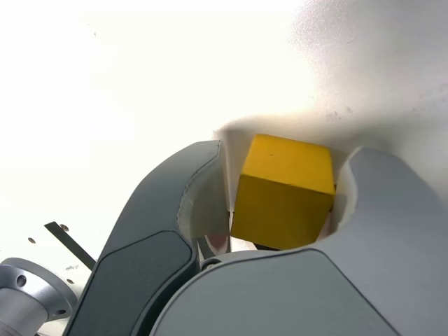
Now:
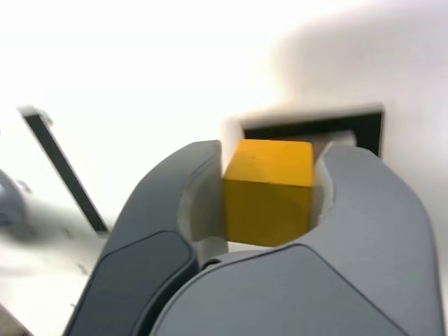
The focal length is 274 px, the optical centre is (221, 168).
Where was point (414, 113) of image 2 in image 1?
[441, 171]
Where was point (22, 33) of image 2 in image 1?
[26, 169]
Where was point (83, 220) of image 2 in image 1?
hidden
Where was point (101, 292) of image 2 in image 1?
on the gripper
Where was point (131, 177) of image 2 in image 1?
hidden
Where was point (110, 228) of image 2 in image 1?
hidden
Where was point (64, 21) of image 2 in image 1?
[50, 153]
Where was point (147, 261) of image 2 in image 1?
on the gripper
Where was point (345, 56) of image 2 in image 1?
[322, 128]
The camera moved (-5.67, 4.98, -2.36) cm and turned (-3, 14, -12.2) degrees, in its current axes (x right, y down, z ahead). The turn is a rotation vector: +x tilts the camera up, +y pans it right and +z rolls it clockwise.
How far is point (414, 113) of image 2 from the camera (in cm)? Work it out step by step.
Same point in image 1: (441, 171)
Lens distortion: small
Corrected for the turn = (441, 171) rotated by (3, -14, 12.2) degrees = (344, 191)
Disparity in y = 191 - 113 = 78 px
Pixels from centre = 191 - 168 = 23 px
Depth = (focal length * move down - pixels from centre * move ahead) / disparity = (274 * 4.98 - 23 * (-2.36)) / 78 = (1364.52 - (-54.28)) / 78 = 1418.8 / 78 = 18.2 cm
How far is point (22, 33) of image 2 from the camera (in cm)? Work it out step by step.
Same point in image 1: (26, 169)
Lens distortion: small
Corrected for the turn = (26, 169) rotated by (3, -14, 12.2) degrees = (-93, 93)
Disparity in x = -93 - 22 = -115 px
Pixels from centre = -93 - 221 = -314 px
Depth = (focal length * move right - pixels from centre * move ahead) / disparity = (274 * (-5.67) - (-314) * (-2.36)) / (-115) = (-1553.58 - 741.04) / (-115) = -2294.62 / (-115) = 20.0 cm
